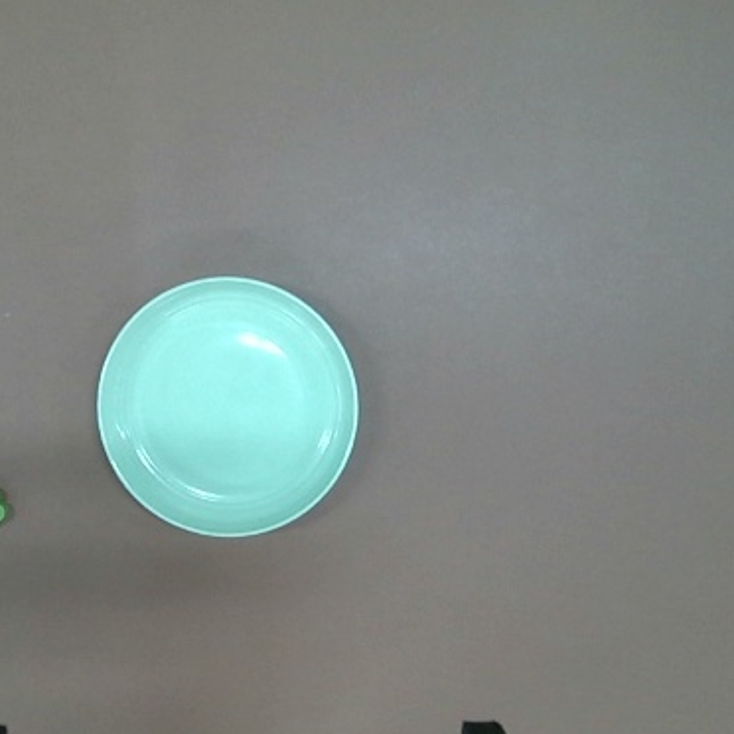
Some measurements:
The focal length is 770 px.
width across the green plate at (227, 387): 19.7 cm
